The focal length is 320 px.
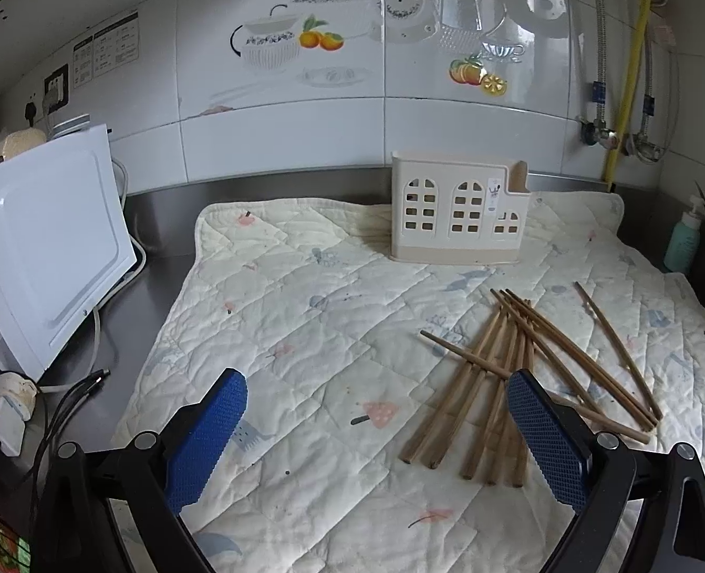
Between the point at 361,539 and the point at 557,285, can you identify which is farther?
the point at 557,285

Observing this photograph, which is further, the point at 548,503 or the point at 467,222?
the point at 467,222

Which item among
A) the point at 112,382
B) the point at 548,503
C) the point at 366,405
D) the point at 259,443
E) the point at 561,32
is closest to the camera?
the point at 548,503

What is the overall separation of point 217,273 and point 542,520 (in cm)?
45.9

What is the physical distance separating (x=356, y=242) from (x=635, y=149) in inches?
23.05

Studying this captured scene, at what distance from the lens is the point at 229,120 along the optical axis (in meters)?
0.431

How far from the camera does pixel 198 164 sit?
465mm

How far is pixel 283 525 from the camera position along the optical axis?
159mm

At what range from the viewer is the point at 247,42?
0.364 metres

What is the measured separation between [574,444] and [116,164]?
0.674 meters

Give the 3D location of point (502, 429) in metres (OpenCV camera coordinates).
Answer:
(0.112, 0.110, 0.209)

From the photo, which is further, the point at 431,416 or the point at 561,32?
the point at 561,32

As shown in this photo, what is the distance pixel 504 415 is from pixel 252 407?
0.202 meters

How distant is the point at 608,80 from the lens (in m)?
0.365

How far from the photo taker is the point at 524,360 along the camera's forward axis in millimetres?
268

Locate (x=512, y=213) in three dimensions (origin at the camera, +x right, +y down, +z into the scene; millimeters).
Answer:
(216, -99, 391)

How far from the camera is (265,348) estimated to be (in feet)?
0.991

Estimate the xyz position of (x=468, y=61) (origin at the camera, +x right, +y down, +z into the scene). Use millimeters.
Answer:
(172, -347, 386)

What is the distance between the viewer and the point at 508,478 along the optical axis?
175 millimetres

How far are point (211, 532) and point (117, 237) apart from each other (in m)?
0.444

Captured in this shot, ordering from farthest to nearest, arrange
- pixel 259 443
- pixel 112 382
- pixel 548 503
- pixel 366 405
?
pixel 112 382 → pixel 366 405 → pixel 259 443 → pixel 548 503

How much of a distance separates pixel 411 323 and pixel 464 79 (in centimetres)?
38.1

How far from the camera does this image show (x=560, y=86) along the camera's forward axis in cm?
39.2
